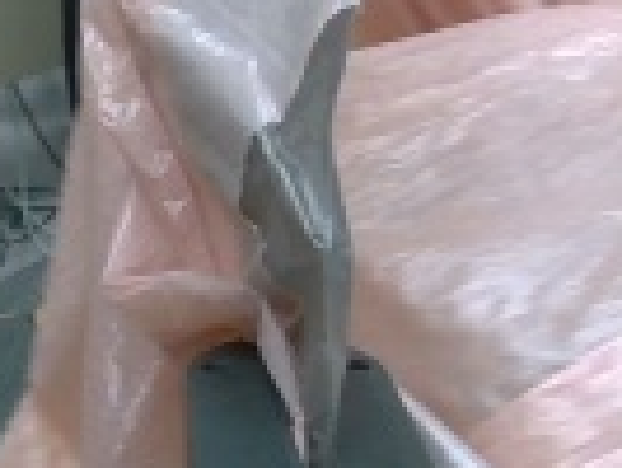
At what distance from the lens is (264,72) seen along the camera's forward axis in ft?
0.350

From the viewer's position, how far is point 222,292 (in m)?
0.118

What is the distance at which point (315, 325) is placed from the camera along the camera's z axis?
100 mm

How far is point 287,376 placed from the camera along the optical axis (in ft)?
0.339

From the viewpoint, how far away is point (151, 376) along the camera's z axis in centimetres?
12.5

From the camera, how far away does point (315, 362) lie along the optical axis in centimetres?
9.9

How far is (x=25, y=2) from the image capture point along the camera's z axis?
5.643 feet

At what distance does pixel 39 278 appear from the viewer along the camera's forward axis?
182.3 centimetres

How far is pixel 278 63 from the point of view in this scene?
0.107 meters
